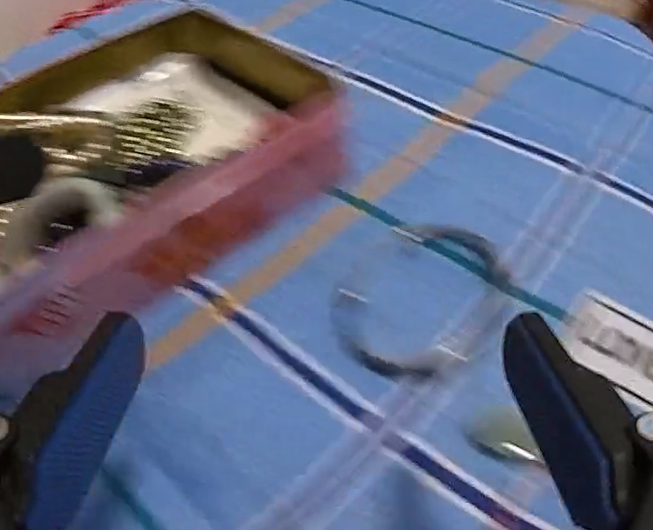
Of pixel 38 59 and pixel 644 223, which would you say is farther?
pixel 38 59

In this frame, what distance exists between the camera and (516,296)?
0.201m

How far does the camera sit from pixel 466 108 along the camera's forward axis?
272 mm

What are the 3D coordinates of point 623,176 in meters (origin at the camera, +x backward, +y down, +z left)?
(-0.228, -0.038, -0.144)

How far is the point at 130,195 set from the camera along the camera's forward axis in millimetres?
230

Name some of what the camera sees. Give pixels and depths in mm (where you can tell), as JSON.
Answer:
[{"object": "thin wire bangle", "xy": [414, 306]}, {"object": "jewelry tin", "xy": [151, 210], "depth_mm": 177}]

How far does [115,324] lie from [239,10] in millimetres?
319

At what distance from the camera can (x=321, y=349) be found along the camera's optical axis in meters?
0.192

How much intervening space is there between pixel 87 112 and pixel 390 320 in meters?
0.194

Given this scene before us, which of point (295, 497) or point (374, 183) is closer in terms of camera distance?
point (295, 497)

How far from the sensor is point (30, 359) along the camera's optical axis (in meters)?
0.174

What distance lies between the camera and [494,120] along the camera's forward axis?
264mm

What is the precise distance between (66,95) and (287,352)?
0.200 m

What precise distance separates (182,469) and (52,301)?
0.234 ft

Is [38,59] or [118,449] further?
[38,59]

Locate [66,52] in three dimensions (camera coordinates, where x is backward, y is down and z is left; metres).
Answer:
(-0.332, -0.147, 0.188)

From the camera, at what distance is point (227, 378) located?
0.186 meters

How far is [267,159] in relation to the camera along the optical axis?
0.664ft
